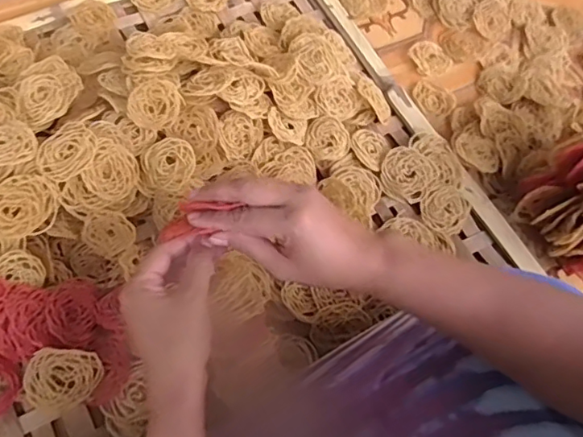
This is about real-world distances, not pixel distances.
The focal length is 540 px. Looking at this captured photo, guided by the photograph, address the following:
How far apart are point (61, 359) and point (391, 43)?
0.562 meters

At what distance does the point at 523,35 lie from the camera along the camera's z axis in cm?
75.6

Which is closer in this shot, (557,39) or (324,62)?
(324,62)

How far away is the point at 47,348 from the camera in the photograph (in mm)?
481

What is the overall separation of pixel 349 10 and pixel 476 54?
178 mm

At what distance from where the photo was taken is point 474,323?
0.411 meters

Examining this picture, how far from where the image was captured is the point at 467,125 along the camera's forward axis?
2.228ft

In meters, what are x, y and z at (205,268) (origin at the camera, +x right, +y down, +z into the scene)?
(-0.067, 0.037, 0.416)

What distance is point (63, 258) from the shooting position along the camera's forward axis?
1.784 feet

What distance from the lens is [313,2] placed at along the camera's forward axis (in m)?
0.732

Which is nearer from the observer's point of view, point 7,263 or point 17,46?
point 7,263

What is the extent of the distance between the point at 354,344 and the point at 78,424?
0.267 m

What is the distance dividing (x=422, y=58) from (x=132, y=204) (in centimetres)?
43.0

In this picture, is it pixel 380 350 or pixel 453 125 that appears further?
pixel 453 125

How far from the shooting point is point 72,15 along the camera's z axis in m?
0.646

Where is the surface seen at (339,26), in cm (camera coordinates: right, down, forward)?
(6.4, -25.9, 71.4)

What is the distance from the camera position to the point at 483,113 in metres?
0.678

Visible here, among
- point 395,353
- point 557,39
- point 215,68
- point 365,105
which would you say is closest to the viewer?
point 395,353

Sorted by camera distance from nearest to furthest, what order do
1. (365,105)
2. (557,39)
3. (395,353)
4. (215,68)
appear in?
(395,353) → (215,68) → (365,105) → (557,39)

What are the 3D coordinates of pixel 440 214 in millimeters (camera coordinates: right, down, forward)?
(164, -7, 625)

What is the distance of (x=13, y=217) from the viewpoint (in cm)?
47.9

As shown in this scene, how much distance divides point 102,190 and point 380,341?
29.5 centimetres

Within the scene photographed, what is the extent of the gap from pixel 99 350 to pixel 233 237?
0.210 metres
